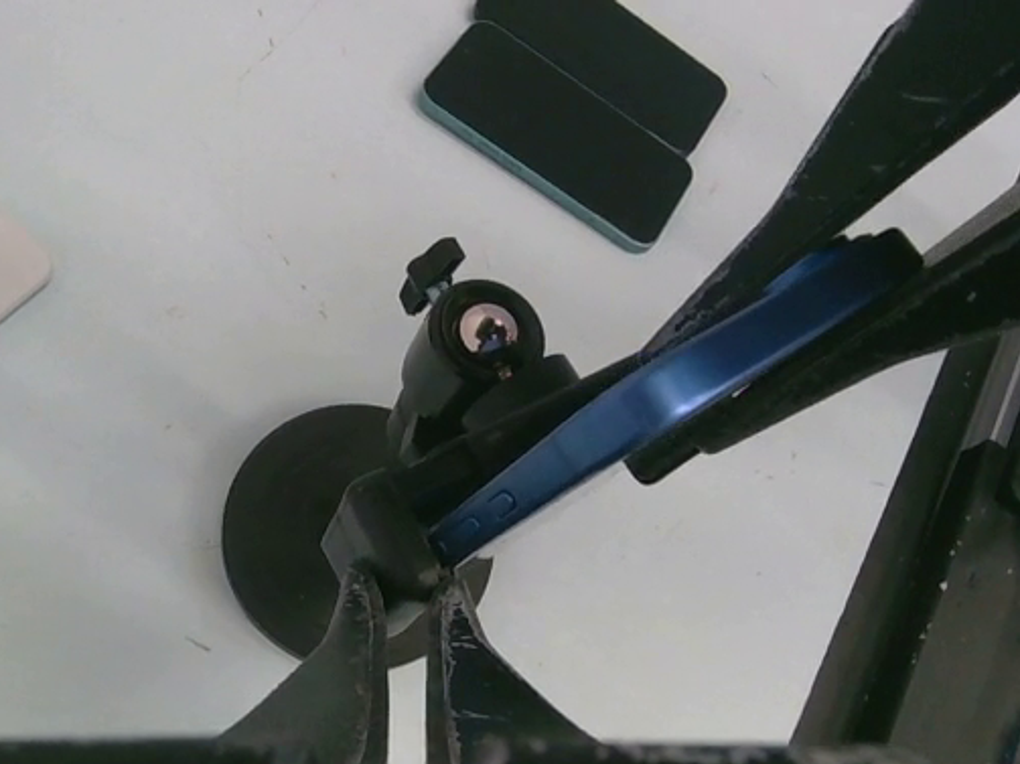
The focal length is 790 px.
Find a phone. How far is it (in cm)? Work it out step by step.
Location: (493, 92)
Edge pixels: (444, 57), (670, 215)
Size in pixels = √((670 − 444)² + (215 − 57)²) = 276 px
Physical size ≈ 14.6 cm
Depth = focal length × physical size ÷ size in pixels = 790 × 14.6 ÷ 276 = 41.8 cm
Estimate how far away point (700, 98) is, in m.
0.453
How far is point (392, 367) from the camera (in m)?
0.361
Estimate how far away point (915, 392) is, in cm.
43.2
